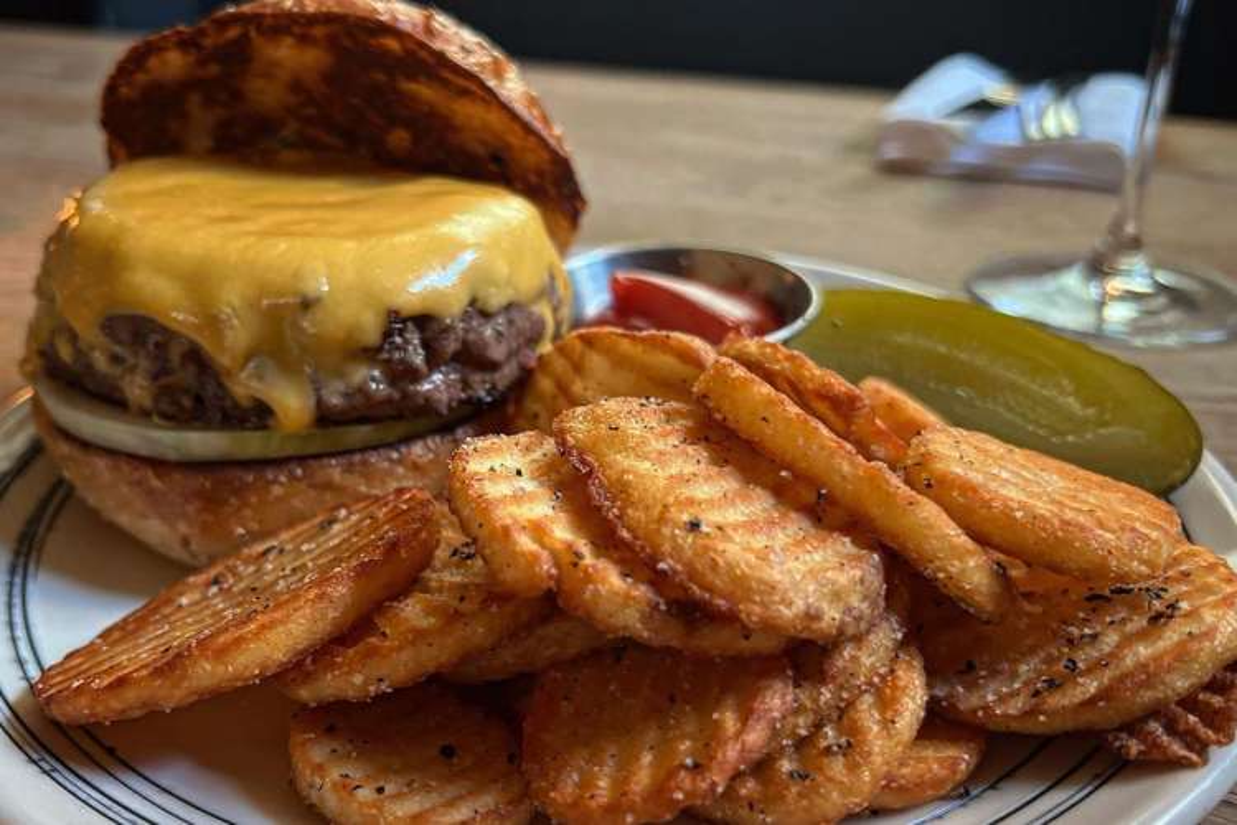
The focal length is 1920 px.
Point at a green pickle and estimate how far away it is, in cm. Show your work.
Location: (1010, 383)
Endpoints: (822, 311), (1201, 452)
Apparent size = sqrt((1201 - 822)**2 + (452 - 311)**2) = 404 px
True size ~ 8.4 cm
Depth = focal length * true size / apparent size = 1920 * 8.4 / 404 = 39.9 cm
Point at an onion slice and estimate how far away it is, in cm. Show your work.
Location: (216, 439)
Endpoints: (48, 413), (467, 416)
Apparent size = sqrt((467 - 48)**2 + (416 - 413)**2) = 419 px
True size ~ 8.0 cm
Depth = focal length * true size / apparent size = 1920 * 8.0 / 419 = 36.7 cm
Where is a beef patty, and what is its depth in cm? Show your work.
Location: (381, 393)
Endpoints: (50, 373), (535, 358)
Apparent size = sqrt((535 - 50)**2 + (373 - 358)**2) = 485 px
True size ~ 9.2 cm
Depth = focal length * true size / apparent size = 1920 * 9.2 / 485 = 36.4 cm
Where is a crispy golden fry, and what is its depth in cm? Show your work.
Location: (246, 612)
Endpoints: (48, 711), (434, 520)
Apparent size = sqrt((434 - 48)**2 + (711 - 520)**2) = 431 px
True size ~ 6.9 cm
Depth = focal length * true size / apparent size = 1920 * 6.9 / 431 = 30.7 cm
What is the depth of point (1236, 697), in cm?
30.2
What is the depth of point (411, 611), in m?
0.300
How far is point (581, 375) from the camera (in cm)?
35.6
